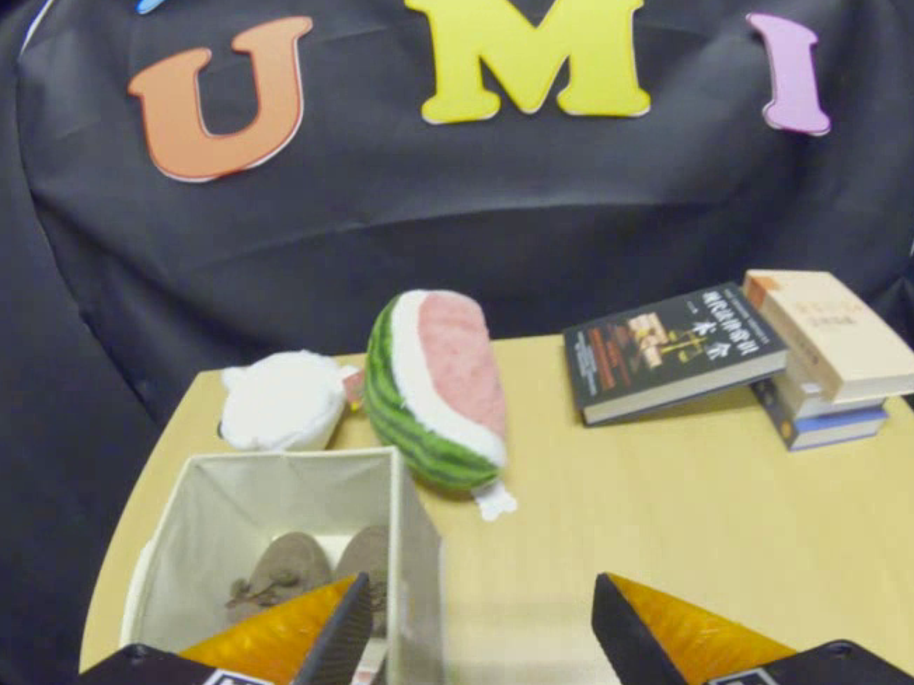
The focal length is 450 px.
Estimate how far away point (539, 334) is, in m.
0.812
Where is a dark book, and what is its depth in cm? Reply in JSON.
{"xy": [684, 346], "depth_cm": 52.3}
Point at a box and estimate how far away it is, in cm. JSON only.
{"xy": [248, 496], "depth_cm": 37.2}
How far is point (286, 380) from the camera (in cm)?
49.4
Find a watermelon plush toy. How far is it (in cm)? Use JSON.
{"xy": [435, 402], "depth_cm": 42.9}
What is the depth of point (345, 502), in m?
0.372
